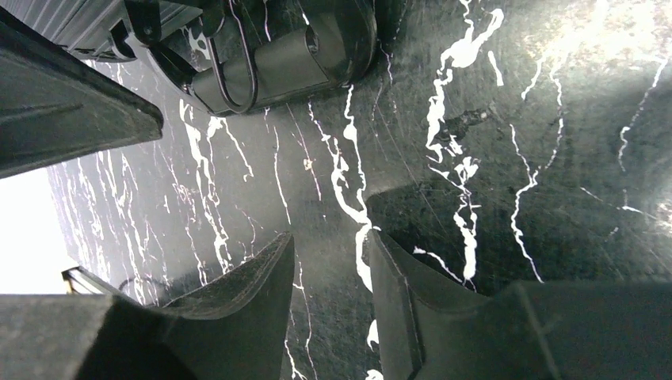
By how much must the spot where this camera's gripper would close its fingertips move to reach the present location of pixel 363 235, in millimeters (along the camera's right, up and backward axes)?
(14, -1, -11)

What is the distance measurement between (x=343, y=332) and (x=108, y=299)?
0.542 ft

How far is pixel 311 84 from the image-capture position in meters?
0.141

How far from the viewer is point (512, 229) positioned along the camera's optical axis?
0.117 metres

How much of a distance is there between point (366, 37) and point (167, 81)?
0.119 meters

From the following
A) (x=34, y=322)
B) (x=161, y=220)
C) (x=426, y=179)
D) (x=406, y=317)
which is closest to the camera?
(x=34, y=322)

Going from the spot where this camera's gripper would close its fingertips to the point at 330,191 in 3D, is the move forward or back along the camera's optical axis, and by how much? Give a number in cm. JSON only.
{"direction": "forward", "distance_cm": 1.9}

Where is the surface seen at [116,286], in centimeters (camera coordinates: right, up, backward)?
(-30.2, -12.7, -46.6)

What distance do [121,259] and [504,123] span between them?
0.457m

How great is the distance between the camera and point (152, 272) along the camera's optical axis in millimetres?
358

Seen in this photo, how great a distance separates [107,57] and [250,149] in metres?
0.139

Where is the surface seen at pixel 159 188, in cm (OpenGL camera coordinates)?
(-15.5, 0.5, -30.0)

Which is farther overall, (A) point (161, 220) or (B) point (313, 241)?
(A) point (161, 220)

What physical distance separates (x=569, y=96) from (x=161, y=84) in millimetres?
263

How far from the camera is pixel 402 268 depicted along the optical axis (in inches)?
3.82

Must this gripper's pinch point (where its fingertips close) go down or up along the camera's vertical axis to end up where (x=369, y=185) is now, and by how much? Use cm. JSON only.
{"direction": "up", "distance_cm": 2.3}

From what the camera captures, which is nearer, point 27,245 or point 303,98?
point 303,98

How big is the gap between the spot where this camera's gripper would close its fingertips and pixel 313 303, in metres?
0.064

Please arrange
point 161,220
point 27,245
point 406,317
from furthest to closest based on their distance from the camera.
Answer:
point 27,245
point 161,220
point 406,317

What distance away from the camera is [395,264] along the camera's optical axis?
0.331 feet

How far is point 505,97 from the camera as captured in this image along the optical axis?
0.360 feet

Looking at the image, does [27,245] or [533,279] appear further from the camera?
[27,245]

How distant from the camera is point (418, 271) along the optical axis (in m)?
0.096

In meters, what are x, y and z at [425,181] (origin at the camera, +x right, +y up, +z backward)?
(0.035, 0.005, -0.134)

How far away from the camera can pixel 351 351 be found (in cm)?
18.3

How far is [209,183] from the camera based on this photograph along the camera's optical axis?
24.2cm

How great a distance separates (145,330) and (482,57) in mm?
117
